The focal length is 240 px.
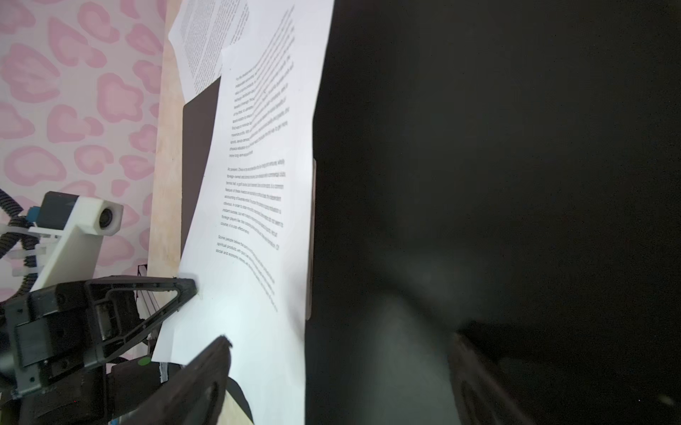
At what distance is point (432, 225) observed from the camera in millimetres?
101

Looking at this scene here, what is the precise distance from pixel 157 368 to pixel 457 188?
1.487 feet

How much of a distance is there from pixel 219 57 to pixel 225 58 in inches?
0.81

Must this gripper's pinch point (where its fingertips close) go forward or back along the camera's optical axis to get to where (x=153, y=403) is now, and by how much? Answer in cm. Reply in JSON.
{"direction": "back", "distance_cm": 3.2}

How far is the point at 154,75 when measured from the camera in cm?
53.0

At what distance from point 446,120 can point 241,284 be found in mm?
173

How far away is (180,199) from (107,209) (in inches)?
5.50

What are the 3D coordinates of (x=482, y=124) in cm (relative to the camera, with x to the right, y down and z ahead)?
(5.4, -3.1, 8.9)

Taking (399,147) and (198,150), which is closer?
(399,147)

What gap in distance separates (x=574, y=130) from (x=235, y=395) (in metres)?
0.284

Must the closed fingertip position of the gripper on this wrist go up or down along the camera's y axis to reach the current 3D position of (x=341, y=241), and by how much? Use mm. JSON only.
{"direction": "up", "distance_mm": 35}

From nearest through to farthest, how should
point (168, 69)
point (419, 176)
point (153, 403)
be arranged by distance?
1. point (153, 403)
2. point (419, 176)
3. point (168, 69)

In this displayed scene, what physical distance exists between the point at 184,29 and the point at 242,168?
1.072ft

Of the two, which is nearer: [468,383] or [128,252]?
[468,383]

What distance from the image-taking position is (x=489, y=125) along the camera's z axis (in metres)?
0.088

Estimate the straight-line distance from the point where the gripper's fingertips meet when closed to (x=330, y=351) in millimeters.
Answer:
52

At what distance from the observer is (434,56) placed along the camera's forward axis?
10.1 cm

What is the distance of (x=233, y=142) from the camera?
0.715 feet

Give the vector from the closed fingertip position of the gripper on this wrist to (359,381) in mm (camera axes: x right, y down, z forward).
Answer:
(12, 33, 31)

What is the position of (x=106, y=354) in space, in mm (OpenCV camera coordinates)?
(-188, 108, 193)

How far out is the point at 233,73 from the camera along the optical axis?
0.233 metres

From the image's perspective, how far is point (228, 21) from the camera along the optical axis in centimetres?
25.5

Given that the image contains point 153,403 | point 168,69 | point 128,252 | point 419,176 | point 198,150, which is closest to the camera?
point 153,403

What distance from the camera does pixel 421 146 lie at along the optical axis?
0.343 ft

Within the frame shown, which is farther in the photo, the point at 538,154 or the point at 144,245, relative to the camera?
the point at 144,245

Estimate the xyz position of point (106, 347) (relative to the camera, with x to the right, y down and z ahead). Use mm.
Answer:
(-189, 103, 194)

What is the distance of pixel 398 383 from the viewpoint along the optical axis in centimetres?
11.0
